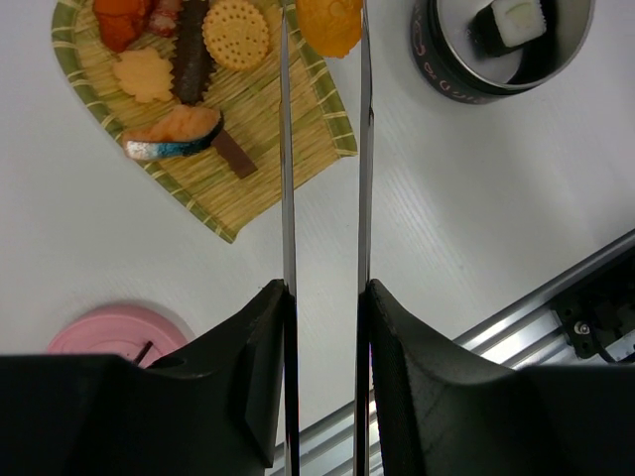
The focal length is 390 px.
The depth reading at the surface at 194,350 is 8.2 centimetres.
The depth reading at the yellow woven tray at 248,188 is 30.4 centimetres.
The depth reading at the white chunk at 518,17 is 30.5 centimetres.
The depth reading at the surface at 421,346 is 8.3 centimetres.
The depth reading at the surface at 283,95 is 29.8 centimetres.
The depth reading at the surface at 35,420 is 3.2 centimetres.
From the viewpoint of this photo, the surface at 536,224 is 36.1 centimetres away.
